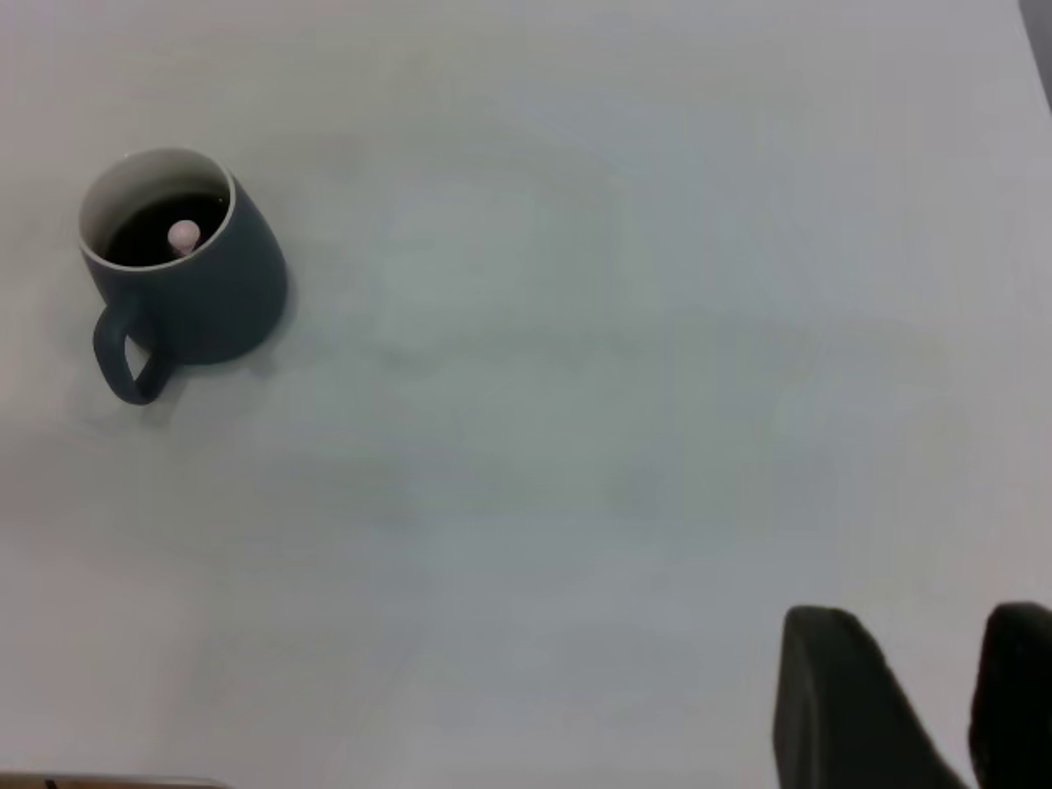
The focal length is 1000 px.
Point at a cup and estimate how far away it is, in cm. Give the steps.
Position in the image: (203, 308)
Endpoints: (117, 165), (217, 362)
Size in pixels = sqrt((217 - 117)^2 + (362 - 165)^2) = 221 px
True size ≈ 11.3 cm
Distance from the camera = focal length * true size / size in pixels = 1000 * 11.3 / 221 = 51.1 cm
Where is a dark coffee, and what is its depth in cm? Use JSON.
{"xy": [140, 245], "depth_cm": 52.8}
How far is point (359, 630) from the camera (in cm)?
48.3
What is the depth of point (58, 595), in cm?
49.3
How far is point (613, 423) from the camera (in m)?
0.537
